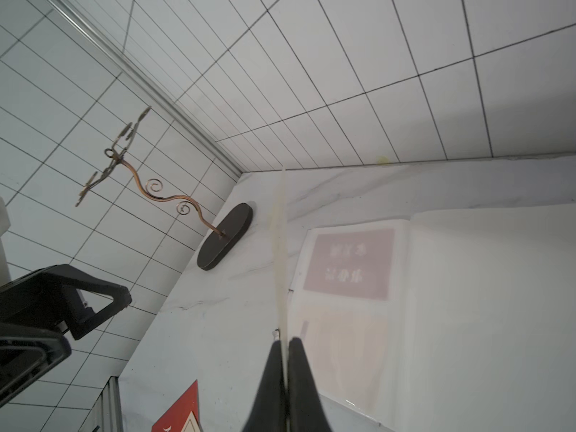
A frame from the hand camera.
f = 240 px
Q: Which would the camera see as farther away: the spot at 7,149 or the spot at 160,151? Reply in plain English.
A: That's the spot at 160,151.
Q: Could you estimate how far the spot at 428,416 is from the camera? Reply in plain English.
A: The spot at 428,416 sits about 22.9 cm away.
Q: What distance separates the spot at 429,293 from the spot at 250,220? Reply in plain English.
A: I'd say 46.8 cm.
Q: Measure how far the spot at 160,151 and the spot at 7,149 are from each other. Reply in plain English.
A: Roughly 32.3 cm in a straight line.
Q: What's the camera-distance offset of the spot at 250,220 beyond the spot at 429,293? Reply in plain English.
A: The spot at 250,220 sits 37.3 cm further back.
